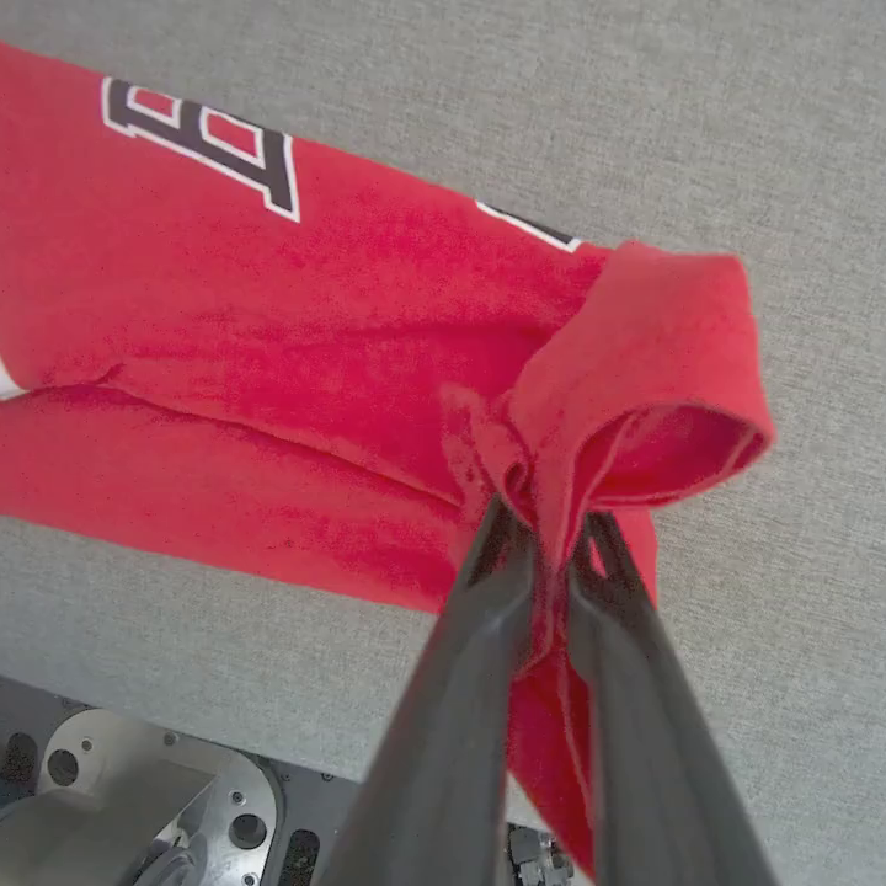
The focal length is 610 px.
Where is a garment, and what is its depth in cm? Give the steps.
Pixel: (129, 324)
Edge pixels: (188, 557), (274, 130)
Size in pixels = √((274 - 188)² + (557 - 130)²) = 436 px
Actual size ≈ 13.4 cm
Depth = focal length × actual size / size in pixels = 610 × 13.4 / 436 = 18.7 cm
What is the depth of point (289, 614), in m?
0.202
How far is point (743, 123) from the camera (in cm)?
18.7
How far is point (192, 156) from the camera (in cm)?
17.7
